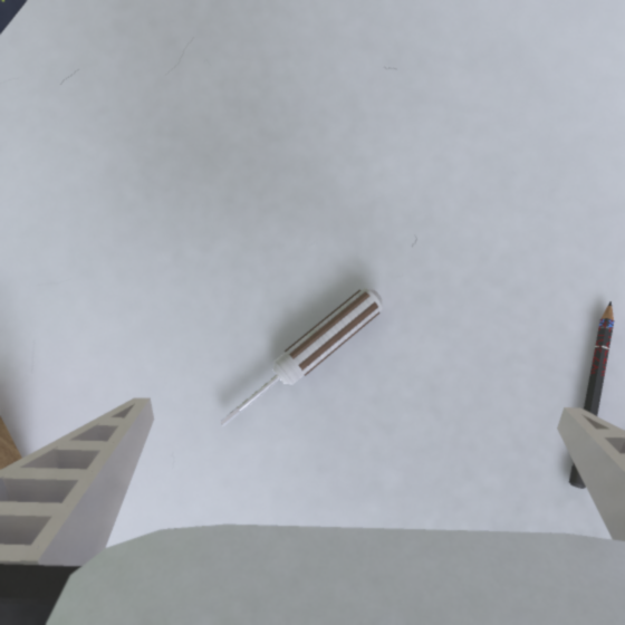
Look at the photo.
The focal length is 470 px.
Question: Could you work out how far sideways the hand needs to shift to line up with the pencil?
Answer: 4.9 inches to the right

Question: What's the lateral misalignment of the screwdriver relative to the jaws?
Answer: 0.4 inches to the left

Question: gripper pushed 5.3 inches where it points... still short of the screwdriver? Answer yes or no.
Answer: No

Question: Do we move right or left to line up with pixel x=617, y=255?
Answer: Right

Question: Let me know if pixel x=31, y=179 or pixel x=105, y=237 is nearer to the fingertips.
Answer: Pixel x=105, y=237

